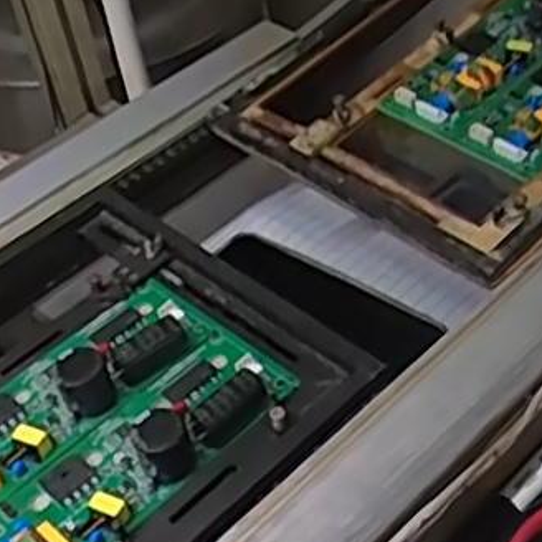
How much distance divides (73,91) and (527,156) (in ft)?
1.43

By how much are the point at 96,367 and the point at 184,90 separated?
29.4 cm

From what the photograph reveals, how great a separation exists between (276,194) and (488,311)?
301 millimetres

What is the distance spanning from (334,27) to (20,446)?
0.38m

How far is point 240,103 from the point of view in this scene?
2.097 ft

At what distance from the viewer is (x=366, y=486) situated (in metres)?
0.41

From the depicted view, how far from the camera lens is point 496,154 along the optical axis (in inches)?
23.03

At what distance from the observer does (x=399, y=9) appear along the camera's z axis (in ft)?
2.34

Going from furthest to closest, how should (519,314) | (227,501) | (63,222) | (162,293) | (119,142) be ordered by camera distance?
(119,142), (63,222), (162,293), (519,314), (227,501)

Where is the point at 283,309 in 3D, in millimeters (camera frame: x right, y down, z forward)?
(6, 20, 503)

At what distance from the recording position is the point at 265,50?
0.70 m

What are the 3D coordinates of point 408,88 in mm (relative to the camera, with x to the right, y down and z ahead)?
(88, -115, 630)

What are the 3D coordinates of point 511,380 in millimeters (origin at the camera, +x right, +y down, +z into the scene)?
(113, 51, 453)

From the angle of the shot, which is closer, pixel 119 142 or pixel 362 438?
pixel 362 438

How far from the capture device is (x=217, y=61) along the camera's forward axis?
0.70 metres

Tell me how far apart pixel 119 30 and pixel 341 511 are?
54.2cm

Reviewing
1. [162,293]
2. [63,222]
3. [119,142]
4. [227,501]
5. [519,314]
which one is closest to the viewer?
[227,501]

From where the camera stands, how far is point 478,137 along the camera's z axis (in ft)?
1.96

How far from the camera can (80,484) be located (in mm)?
442

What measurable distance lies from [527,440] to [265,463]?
127 mm

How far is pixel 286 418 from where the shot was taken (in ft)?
1.48

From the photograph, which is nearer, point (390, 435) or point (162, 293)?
point (390, 435)

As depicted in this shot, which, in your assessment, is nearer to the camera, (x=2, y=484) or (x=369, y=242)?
(x=2, y=484)
